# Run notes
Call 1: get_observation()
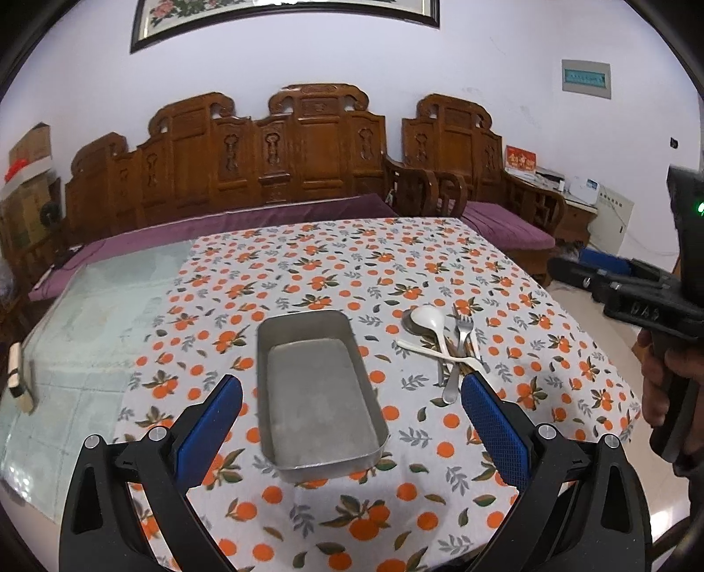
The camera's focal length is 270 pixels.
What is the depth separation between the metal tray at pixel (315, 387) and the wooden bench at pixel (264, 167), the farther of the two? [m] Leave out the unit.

0.885

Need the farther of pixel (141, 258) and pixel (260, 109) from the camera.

pixel (260, 109)

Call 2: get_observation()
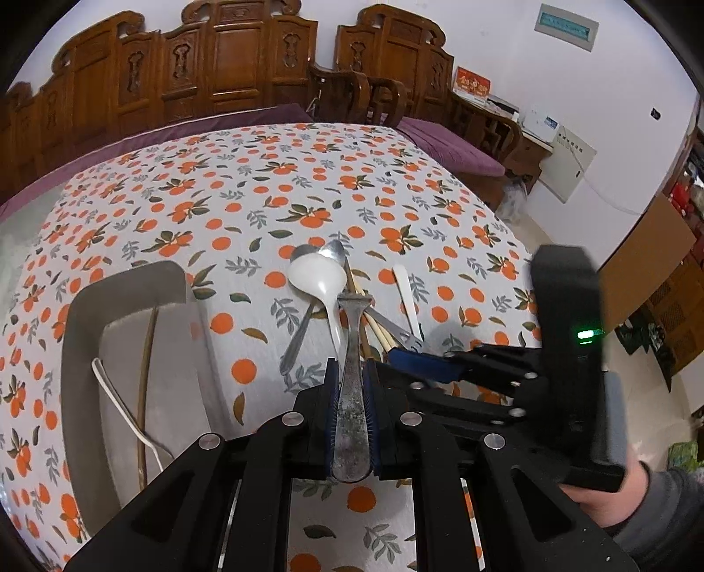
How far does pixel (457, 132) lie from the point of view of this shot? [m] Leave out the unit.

1.205

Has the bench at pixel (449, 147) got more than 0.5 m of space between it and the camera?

Yes

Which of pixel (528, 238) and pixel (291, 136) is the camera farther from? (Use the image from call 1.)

pixel (291, 136)

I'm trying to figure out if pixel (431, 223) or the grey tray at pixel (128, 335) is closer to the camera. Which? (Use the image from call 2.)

grey tray at pixel (128, 335)

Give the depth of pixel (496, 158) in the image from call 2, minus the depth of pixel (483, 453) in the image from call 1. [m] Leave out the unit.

0.789

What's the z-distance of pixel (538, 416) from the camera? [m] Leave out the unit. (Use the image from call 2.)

0.092

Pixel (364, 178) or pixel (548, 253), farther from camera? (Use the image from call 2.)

pixel (364, 178)

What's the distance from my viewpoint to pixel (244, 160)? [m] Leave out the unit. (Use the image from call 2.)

0.390

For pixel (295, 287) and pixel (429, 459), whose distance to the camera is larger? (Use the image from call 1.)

pixel (295, 287)

